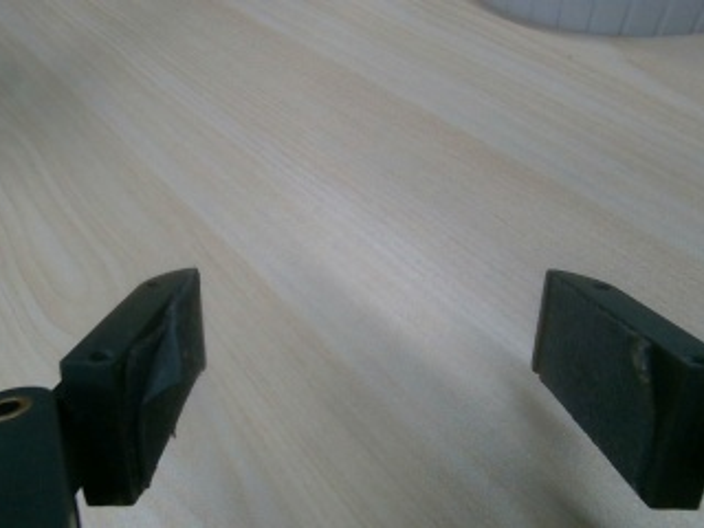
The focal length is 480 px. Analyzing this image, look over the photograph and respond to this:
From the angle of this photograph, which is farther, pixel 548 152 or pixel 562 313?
pixel 548 152

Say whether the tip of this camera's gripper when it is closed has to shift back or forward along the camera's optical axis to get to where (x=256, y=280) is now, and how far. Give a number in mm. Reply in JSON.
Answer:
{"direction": "forward", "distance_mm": 36}

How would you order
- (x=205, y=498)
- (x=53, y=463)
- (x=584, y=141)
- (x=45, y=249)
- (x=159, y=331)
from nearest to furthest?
(x=53, y=463), (x=159, y=331), (x=205, y=498), (x=584, y=141), (x=45, y=249)

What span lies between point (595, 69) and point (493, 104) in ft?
0.12

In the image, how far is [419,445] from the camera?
0.390ft

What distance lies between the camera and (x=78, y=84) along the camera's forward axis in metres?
0.22

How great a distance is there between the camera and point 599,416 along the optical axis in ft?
0.27

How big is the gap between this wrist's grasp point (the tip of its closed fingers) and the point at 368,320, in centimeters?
2.6

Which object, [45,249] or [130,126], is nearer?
[45,249]

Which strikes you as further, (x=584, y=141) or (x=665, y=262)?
(x=584, y=141)

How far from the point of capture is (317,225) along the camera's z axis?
0.15 m

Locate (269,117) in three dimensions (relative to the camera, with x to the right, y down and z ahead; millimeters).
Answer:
(-32, -56, 182)

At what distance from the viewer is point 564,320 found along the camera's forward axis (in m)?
0.09

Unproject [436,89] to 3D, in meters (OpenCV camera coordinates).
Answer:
(0.030, -0.063, 0.173)

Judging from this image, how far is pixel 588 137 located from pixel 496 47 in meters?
0.05

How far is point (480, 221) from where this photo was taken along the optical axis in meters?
0.14

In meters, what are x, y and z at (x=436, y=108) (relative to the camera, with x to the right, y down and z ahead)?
(0.029, -0.054, 0.168)

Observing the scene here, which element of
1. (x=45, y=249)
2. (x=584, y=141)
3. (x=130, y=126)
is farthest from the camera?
(x=130, y=126)

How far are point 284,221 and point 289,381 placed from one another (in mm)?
54

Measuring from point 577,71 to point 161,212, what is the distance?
0.15 m

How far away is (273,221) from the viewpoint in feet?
0.52

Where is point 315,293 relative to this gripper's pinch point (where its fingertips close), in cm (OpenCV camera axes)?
(-1.3, 0.2, 3.1)

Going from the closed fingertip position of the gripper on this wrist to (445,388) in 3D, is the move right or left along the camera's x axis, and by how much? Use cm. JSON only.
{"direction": "right", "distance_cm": 2.1}

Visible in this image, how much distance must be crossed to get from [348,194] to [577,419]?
3.77 inches

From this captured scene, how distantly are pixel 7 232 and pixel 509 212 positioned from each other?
0.18m

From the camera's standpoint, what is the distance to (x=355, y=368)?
5.13 inches

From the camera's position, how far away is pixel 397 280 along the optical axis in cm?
14.0
